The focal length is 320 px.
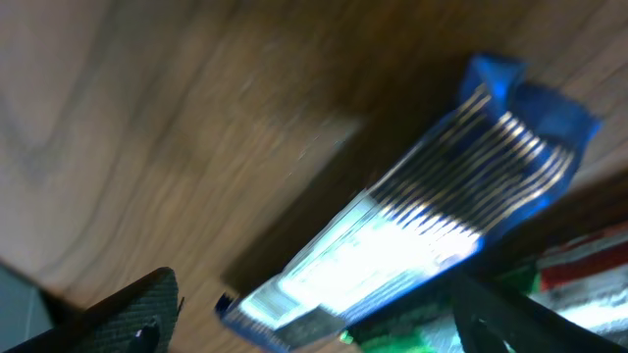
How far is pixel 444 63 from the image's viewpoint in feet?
0.259

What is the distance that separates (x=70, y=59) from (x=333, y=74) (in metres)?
0.090

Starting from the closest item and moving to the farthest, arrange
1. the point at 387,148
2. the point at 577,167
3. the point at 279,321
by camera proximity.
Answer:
the point at 577,167 → the point at 387,148 → the point at 279,321

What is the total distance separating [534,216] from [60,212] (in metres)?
0.194

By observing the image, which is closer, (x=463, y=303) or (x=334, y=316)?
(x=463, y=303)

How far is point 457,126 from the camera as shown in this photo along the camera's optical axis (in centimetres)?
7.0

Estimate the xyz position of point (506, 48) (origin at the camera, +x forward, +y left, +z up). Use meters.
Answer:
(0.074, -0.046, 0.030)

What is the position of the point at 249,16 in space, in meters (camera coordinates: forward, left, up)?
(0.085, 0.016, 0.043)

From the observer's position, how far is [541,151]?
6.8 cm

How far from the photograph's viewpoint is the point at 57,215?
0.152 metres

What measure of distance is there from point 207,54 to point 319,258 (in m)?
0.069

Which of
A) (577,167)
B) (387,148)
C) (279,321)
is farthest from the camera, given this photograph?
(279,321)

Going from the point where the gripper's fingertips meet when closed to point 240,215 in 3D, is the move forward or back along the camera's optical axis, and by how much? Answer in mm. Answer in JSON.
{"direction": "forward", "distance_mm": 27}

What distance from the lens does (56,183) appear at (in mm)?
140

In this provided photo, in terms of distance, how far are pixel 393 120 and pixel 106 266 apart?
161 millimetres

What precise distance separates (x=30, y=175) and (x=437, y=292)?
0.176m

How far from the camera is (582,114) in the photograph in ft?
0.247

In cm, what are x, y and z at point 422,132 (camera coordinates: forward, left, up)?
(8.9, -3.1, 1.2)

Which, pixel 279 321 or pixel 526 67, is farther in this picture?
pixel 279 321

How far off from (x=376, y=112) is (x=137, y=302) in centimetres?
7.8

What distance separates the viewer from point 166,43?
0.311 ft

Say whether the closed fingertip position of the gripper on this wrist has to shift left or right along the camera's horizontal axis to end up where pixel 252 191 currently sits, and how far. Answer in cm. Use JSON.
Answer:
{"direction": "left", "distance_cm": 2.1}

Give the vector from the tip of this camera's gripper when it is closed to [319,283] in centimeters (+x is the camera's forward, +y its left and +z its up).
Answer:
(0.7, -0.3, 0.0)

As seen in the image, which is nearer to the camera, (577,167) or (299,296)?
(577,167)

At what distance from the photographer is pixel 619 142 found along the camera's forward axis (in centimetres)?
7.8

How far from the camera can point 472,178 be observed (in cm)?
7.4

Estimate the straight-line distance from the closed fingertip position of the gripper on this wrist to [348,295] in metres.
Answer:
0.014
